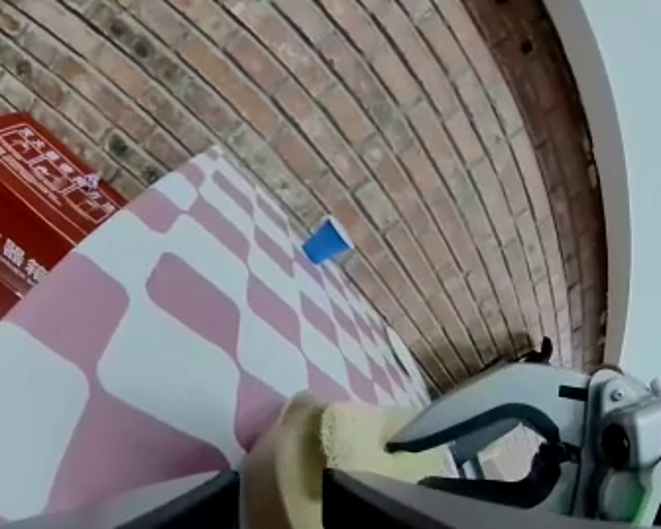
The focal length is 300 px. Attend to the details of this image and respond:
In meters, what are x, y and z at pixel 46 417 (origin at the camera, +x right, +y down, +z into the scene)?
(-0.115, 0.057, 0.077)

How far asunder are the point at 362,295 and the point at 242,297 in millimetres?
541

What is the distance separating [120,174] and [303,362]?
1.857 ft

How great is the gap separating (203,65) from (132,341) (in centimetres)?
55.3

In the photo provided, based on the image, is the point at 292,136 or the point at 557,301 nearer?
the point at 292,136

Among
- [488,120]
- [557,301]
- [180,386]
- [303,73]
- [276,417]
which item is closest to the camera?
[180,386]

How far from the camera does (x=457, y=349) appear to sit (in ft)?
3.101

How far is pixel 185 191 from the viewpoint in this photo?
0.317m

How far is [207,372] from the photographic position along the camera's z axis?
0.175m

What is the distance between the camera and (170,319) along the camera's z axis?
0.580 feet

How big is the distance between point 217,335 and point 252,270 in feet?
0.437

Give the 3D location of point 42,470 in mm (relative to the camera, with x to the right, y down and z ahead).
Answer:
(-108, 73, 62)

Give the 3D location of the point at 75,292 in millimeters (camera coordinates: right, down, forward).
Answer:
(-137, 9, 128)

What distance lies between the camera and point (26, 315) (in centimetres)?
9.6

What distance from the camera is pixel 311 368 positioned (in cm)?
30.3

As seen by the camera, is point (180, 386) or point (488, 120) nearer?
point (180, 386)

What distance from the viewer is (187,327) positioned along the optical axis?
0.186 metres

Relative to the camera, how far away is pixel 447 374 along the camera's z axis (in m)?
1.009

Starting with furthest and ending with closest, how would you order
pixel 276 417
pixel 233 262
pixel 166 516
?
pixel 233 262, pixel 276 417, pixel 166 516

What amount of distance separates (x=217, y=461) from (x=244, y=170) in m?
0.560

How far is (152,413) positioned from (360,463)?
11.7 centimetres

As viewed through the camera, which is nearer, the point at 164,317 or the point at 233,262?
the point at 164,317

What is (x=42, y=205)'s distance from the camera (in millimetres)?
364
